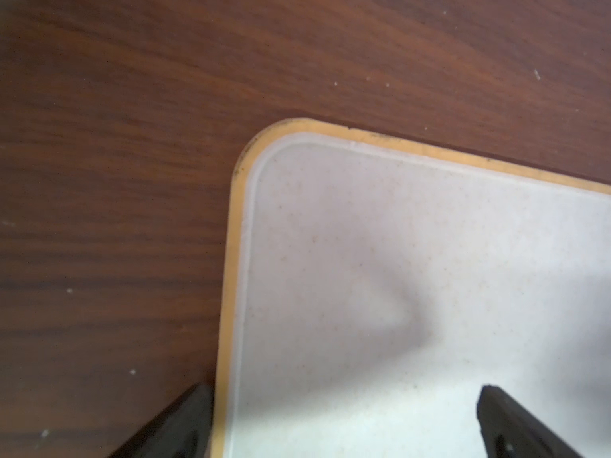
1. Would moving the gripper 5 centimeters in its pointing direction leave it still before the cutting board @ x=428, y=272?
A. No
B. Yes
A. No
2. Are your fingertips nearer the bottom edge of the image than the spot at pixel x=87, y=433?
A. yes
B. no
B. no
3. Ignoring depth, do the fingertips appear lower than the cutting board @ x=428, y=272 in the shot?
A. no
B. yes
B. yes
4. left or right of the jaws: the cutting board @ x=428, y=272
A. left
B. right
B. right
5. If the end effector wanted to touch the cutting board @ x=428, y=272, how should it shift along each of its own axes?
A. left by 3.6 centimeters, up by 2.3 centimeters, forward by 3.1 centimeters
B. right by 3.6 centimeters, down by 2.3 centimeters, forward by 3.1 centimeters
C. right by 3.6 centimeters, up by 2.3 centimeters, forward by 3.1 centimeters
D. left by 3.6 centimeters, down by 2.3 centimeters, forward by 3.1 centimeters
C. right by 3.6 centimeters, up by 2.3 centimeters, forward by 3.1 centimeters
